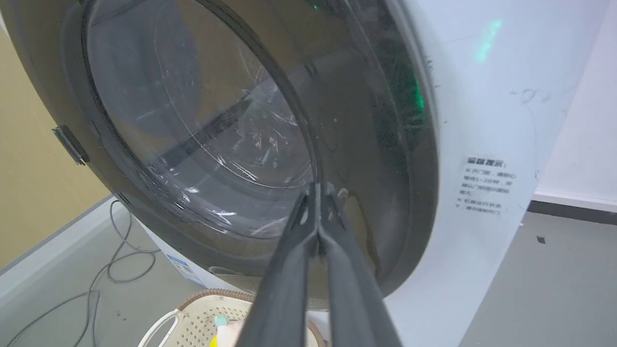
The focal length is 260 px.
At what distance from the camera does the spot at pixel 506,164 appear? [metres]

0.163

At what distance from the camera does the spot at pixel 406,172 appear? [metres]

0.160

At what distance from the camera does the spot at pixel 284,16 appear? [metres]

0.136

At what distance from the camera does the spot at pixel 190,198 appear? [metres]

0.403

